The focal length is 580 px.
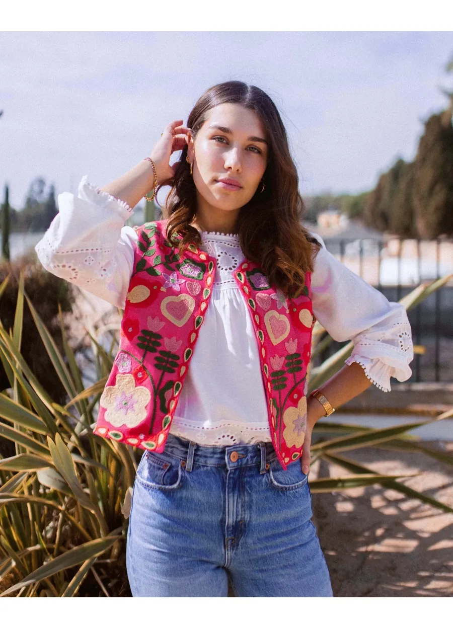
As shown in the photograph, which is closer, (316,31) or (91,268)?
(91,268)

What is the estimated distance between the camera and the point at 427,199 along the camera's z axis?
11.1m

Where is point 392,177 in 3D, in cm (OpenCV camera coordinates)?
(442, -365, 1533)

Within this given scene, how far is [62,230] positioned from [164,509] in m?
0.64

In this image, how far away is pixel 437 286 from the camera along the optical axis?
2.39m

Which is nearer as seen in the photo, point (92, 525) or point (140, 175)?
point (140, 175)

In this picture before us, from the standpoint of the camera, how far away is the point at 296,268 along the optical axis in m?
1.37

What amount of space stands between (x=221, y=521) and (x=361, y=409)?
9.15 ft

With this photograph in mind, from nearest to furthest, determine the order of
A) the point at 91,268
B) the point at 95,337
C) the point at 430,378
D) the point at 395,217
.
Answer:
the point at 91,268, the point at 95,337, the point at 430,378, the point at 395,217

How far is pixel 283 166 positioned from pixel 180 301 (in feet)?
1.42

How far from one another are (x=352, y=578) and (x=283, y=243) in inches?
68.6

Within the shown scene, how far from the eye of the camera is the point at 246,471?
4.13ft

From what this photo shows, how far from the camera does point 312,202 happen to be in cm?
295

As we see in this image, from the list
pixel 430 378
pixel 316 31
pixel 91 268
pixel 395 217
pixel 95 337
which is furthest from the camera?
pixel 395 217

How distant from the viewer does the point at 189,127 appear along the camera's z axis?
1.50 m

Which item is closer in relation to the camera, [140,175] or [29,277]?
[140,175]

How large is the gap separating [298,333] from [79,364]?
190 centimetres

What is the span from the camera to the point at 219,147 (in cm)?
137

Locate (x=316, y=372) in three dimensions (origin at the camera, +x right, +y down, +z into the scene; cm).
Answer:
(39, 25, 253)

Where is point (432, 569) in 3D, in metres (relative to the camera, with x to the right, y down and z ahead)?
(0.91, 1.12, 2.54)

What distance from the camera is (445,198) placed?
10.7m

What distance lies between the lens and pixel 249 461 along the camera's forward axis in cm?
127

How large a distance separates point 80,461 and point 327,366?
3.49 feet
